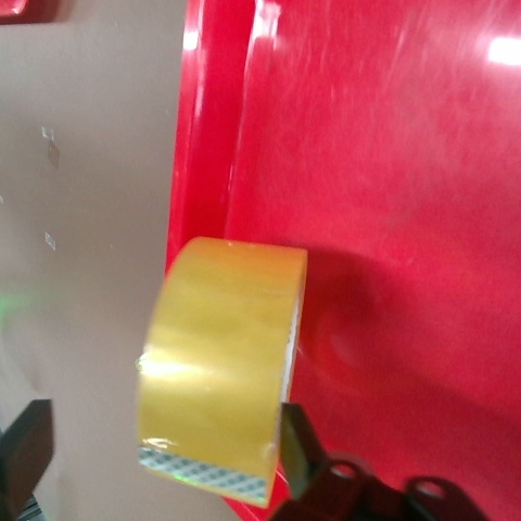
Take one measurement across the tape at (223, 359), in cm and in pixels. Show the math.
Real span ≈ 10.7 cm
Edges: (196, 486), (233, 241)
Span in pixels = sqrt((233 - 196)^2 + (486 - 241)^2) = 248 px
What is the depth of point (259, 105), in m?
0.23
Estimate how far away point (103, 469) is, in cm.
52.2
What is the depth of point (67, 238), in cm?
48.1
